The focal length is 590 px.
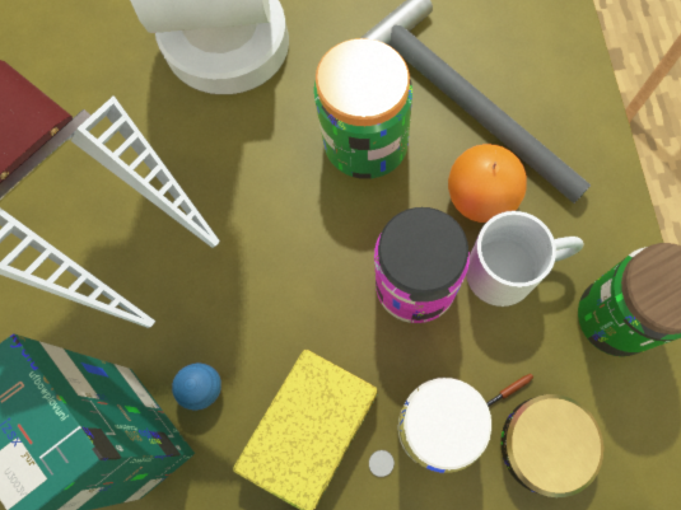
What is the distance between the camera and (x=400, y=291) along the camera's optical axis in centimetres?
47.4

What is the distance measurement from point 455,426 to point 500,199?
0.212 metres

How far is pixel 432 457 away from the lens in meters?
0.432

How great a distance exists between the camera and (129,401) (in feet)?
1.610

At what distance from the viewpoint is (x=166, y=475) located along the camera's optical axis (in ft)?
1.722

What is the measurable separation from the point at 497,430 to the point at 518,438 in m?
0.038

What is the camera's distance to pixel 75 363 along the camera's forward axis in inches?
17.79

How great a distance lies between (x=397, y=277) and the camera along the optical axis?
0.460 meters

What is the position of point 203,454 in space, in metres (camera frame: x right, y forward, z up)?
(-0.117, 0.539, -0.174)

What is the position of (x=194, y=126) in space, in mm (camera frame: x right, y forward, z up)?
(-147, 640, 132)

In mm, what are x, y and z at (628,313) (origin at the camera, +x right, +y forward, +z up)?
(229, 446, -47)

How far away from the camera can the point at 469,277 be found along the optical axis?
559 mm

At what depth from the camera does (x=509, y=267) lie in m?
0.566

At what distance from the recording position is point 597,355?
53.8 cm
